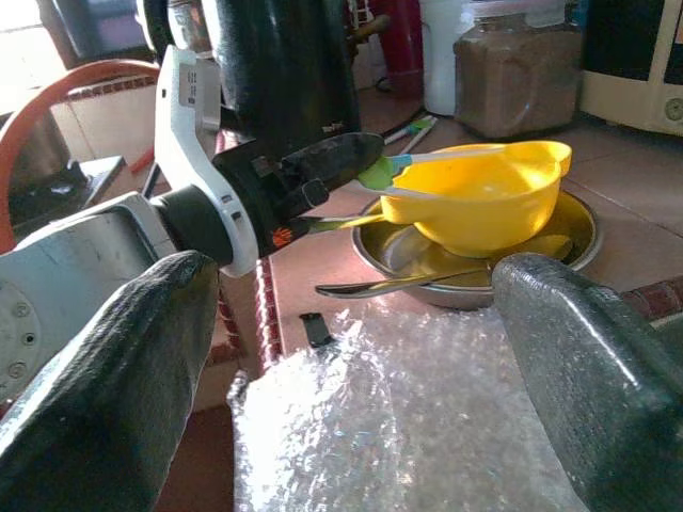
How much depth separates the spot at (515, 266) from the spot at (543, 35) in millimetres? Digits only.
330
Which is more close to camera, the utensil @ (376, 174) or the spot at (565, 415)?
spot at (565, 415)
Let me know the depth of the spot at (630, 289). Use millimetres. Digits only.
255
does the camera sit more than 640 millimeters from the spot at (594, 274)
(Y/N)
N
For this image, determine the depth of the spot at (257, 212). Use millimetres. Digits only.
219
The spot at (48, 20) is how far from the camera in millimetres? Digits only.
886
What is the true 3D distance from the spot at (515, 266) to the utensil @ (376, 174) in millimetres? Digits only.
192
